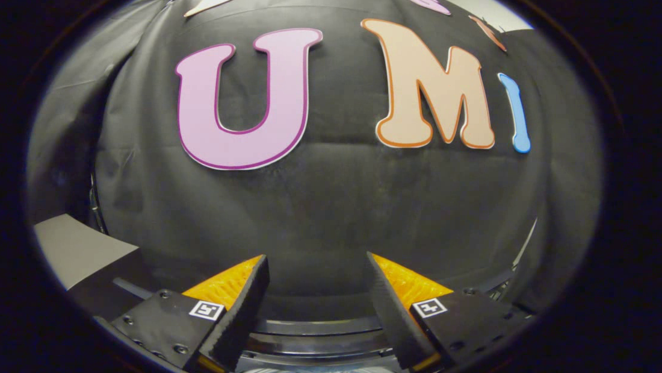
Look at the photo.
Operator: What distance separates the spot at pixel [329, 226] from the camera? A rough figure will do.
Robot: Somewhere near 31 cm.
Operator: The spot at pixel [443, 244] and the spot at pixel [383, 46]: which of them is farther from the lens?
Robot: The spot at pixel [443, 244] sits farther back.
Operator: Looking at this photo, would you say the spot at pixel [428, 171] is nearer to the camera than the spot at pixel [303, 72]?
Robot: no
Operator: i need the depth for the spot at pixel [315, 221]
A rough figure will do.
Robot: 31 cm or so.
